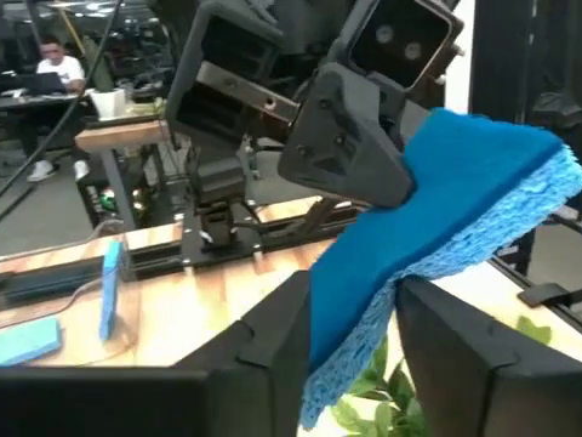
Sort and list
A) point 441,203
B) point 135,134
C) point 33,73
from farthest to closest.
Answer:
point 33,73
point 135,134
point 441,203

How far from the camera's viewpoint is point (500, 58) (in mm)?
2516

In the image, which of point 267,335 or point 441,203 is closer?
point 267,335

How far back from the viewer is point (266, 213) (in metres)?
0.75

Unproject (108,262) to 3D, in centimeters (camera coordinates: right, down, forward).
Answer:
(-20.4, 5.0, 45.6)

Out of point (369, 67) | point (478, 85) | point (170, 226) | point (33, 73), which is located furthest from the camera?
point (33, 73)

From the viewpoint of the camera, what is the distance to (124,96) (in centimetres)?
184.6

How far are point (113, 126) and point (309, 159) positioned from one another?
1.84 meters

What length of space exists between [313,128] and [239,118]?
0.173 ft

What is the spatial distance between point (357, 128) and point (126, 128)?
5.848 feet

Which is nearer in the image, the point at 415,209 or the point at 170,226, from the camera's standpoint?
the point at 415,209

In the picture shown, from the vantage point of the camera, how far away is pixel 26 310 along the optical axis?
22.48 inches

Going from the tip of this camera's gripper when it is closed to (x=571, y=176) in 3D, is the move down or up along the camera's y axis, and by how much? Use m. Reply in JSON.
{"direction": "up", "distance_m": 0.031}

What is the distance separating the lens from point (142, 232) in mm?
747

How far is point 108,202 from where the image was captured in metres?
2.38

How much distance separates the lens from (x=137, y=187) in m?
2.34

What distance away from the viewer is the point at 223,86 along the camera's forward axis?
0.19 m

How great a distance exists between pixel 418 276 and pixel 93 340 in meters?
0.49

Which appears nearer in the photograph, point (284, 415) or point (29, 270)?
point (284, 415)

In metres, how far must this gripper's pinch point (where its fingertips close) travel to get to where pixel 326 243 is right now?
0.52

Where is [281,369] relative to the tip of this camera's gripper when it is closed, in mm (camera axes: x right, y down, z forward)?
(-20, 5, -43)

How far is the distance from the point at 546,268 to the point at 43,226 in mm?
3168

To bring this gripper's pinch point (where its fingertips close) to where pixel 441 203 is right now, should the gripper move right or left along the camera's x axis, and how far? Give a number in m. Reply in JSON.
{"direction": "right", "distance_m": 0.025}

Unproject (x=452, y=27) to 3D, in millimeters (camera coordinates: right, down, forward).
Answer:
(78, -92, 184)

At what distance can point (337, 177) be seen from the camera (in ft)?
0.49

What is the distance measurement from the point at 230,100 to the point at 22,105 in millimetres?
4055

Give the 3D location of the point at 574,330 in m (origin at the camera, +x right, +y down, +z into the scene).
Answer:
(0.305, 0.121, 0.397)
